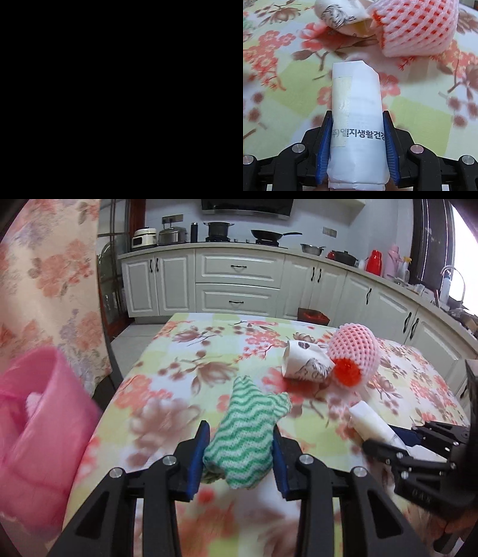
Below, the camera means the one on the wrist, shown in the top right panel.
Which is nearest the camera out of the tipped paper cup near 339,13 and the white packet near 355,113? the white packet
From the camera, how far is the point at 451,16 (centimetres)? 12.5 centimetres
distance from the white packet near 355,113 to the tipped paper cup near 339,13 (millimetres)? 107 millimetres
